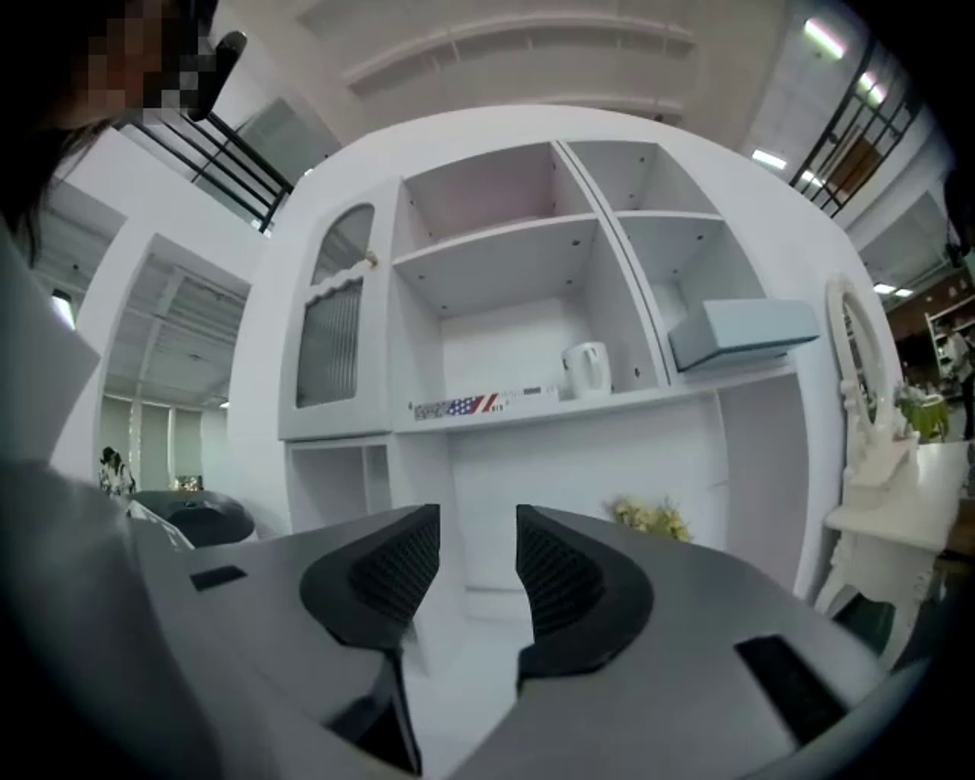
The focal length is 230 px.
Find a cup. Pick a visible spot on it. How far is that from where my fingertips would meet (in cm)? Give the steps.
Where the fingertips would meet: pixel (470, 498), depth ≈ 10.7 cm
Cup: pixel (587, 367), depth ≈ 34.6 cm
Ahead = object depth − fingertip depth = 34.6 − 10.7 = 23.9 cm
Right of the fingertips ≈ 16.9 cm
Down from the fingertips ≈ -8.9 cm
Total distance = √(ahead² + right² + down²) = √(23.9² + 16.9² + (-8.9)²) = 30.6 cm
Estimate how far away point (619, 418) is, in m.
0.491
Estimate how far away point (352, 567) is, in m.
0.048
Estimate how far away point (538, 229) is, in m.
0.358
